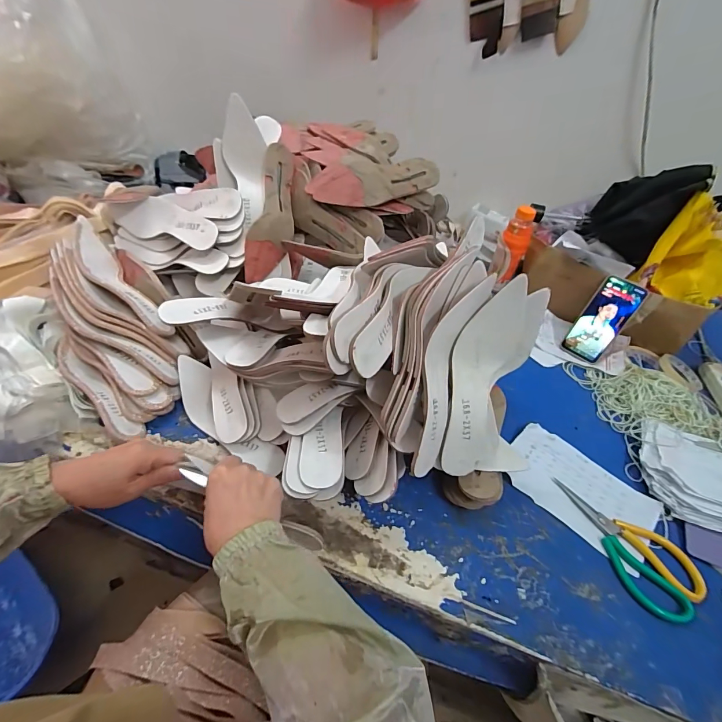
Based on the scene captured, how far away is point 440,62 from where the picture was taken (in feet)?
2.798

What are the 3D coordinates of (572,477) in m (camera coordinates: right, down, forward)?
(0.312, 0.173, 0.524)

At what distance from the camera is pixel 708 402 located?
2.187 ft

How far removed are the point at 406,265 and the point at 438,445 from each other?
0.227 meters

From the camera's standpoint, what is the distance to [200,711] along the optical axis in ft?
1.225

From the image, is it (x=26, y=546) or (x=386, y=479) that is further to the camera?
(x=26, y=546)

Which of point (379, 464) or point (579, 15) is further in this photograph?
point (579, 15)

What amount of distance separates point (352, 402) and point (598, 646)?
1.258 ft

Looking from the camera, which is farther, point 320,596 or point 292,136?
point 292,136

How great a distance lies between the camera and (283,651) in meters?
0.261

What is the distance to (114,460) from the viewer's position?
37.9cm

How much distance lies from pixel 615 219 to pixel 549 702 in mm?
791

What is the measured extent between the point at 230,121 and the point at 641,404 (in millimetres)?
833

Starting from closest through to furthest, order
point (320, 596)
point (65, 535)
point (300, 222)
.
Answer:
point (320, 596)
point (300, 222)
point (65, 535)

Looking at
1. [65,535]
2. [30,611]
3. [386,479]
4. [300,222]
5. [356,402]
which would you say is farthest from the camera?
[65,535]

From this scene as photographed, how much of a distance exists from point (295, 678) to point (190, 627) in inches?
9.91

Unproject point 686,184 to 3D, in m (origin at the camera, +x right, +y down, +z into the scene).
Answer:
(0.585, -0.314, 0.648)

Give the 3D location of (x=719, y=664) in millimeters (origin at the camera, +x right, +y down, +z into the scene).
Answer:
(382, 324, 371)

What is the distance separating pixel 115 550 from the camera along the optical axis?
1000 mm

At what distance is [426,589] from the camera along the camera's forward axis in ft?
1.336

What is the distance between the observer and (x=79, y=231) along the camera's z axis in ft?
1.901

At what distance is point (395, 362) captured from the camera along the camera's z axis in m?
0.401

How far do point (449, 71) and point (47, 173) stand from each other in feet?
3.221
